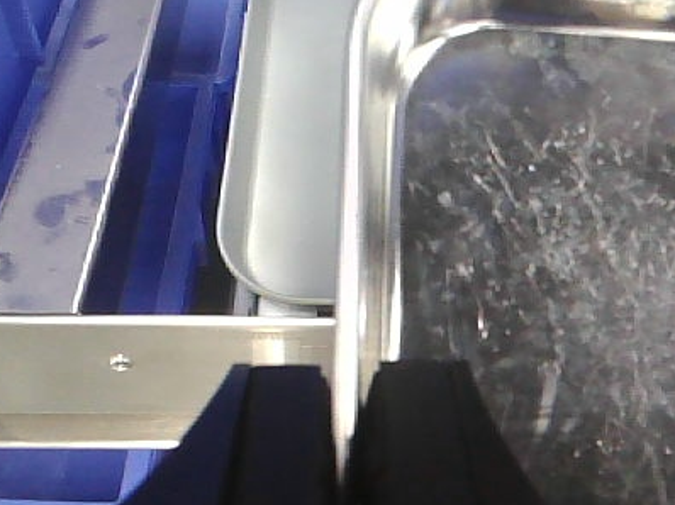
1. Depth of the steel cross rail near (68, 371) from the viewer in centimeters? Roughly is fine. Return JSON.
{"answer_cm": 30}
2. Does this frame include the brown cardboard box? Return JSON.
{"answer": false}
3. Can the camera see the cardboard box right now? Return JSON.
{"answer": false}
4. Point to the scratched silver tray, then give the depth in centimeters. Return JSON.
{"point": [628, 294], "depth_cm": 23}
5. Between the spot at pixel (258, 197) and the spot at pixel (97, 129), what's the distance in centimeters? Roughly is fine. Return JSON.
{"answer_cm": 7}
